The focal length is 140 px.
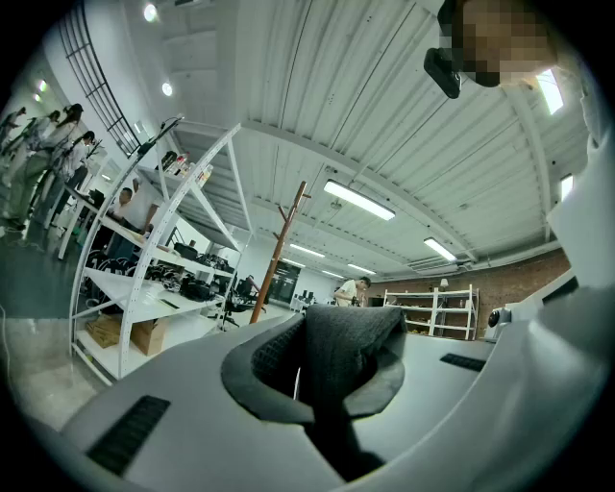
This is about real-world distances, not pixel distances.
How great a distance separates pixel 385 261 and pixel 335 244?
1793mm

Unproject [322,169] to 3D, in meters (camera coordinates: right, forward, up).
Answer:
(0.229, 2.081, 1.162)

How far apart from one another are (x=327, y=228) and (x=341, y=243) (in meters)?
0.955

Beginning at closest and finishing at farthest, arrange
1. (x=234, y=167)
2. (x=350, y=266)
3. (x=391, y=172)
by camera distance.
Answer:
1. (x=234, y=167)
2. (x=391, y=172)
3. (x=350, y=266)

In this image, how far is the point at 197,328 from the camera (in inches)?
59.28

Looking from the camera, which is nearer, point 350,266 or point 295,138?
point 295,138

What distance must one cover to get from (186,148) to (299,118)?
4.202ft

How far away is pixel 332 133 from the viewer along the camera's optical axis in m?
1.508

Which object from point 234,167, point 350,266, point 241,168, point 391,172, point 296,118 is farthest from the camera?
point 350,266

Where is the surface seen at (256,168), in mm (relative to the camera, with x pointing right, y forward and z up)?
(-941, 2401, 1401)

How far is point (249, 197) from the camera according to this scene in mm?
3194

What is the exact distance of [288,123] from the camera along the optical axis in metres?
1.503

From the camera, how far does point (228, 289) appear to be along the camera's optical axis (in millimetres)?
2236

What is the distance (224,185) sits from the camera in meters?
1.345

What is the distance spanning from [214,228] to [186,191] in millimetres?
859

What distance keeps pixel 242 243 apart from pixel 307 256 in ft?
8.635

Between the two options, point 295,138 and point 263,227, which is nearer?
point 295,138

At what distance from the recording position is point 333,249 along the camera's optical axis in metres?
4.814

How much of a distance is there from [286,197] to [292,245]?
6.443ft

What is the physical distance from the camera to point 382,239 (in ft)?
11.146

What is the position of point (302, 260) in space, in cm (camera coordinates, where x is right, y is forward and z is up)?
(-19.2, 522.7, -57.9)

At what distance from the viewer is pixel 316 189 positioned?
2.538 metres

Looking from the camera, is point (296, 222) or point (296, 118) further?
point (296, 222)
